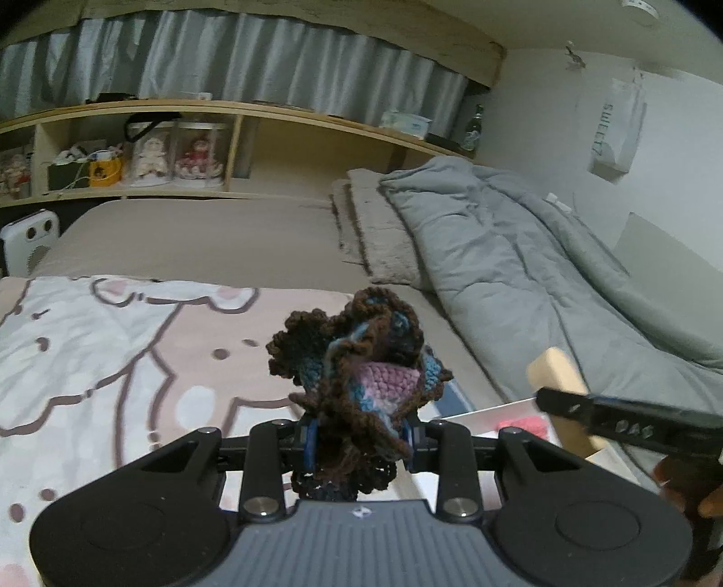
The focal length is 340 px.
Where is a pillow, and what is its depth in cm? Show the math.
Pixel: (390, 253)
Edges: (360, 243), (404, 225)
Size in the image = √((404 - 360)² + (243 - 225)²) = 48 px
Real size ≈ 11.9 cm
Depth = focal length × real size / size in the image = 340 × 11.9 / 48 = 84.3 cm
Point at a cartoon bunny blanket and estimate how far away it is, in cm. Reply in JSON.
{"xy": [111, 367], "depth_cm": 34.2}
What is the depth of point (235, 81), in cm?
93.5
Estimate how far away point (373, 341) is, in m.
0.117
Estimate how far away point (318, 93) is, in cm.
106.0
